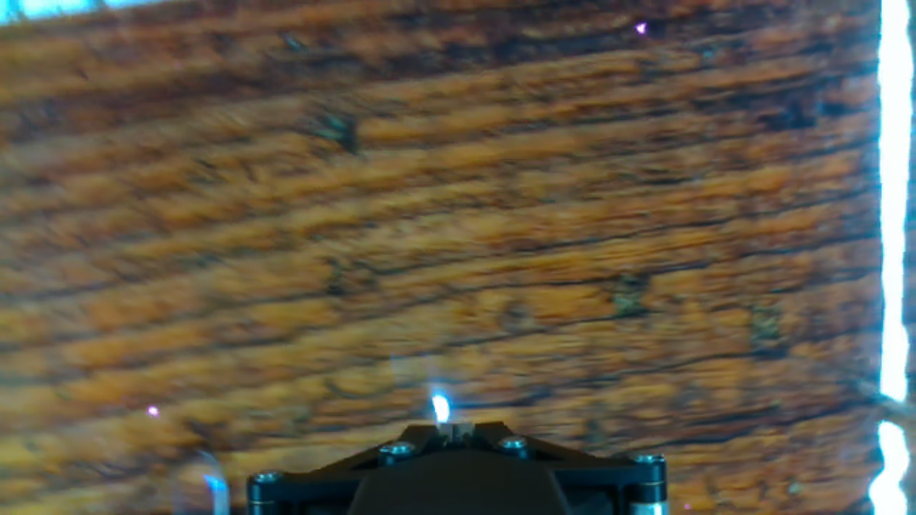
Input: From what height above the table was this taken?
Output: 33.4 centimeters
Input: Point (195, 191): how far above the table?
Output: 0.0 centimeters
